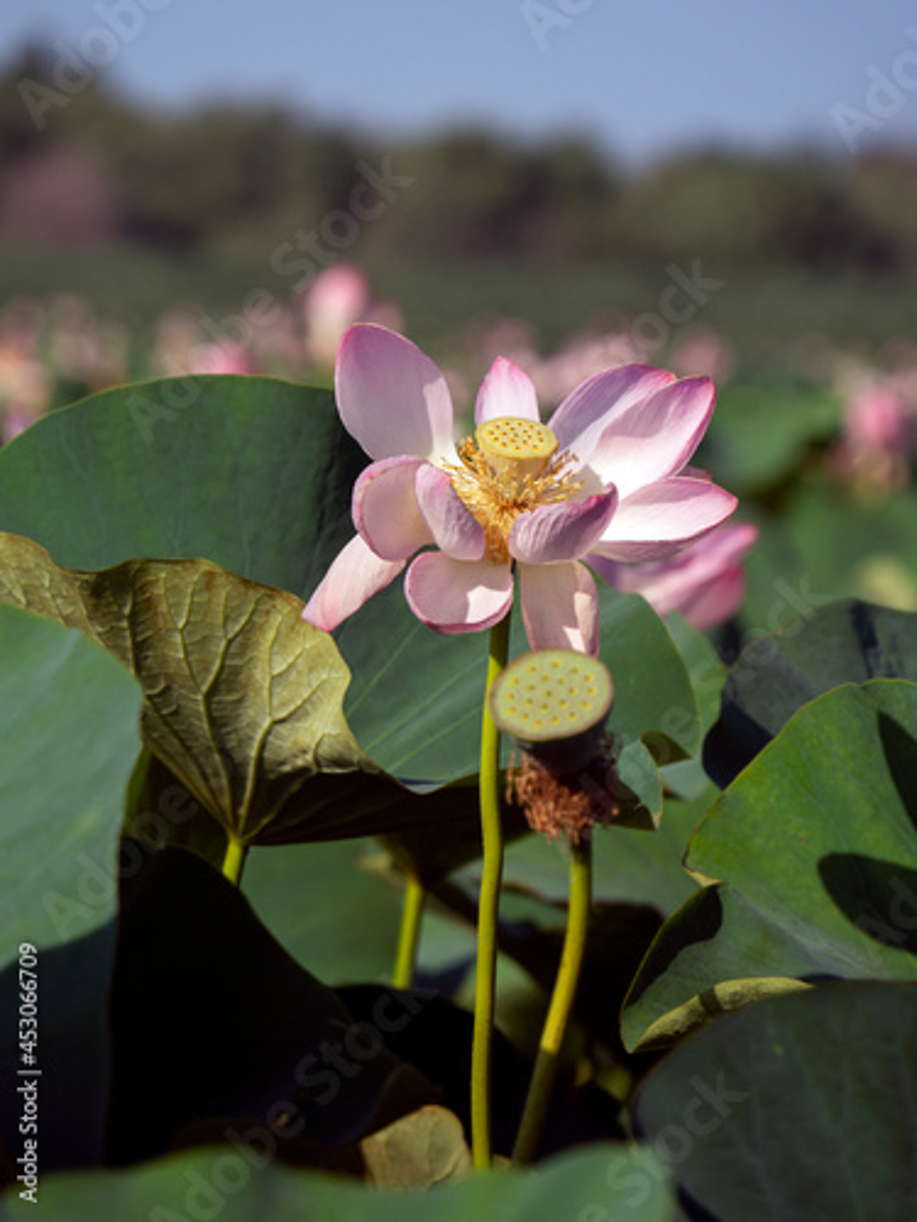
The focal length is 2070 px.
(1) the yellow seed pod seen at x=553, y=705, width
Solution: roughly 6.1 centimeters
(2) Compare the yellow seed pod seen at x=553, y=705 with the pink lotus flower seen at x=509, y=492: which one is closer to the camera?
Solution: The yellow seed pod is nearer.
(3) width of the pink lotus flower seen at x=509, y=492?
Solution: It measures about 21.7 centimeters.
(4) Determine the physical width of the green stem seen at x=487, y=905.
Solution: Looks like 1.0 centimeters.
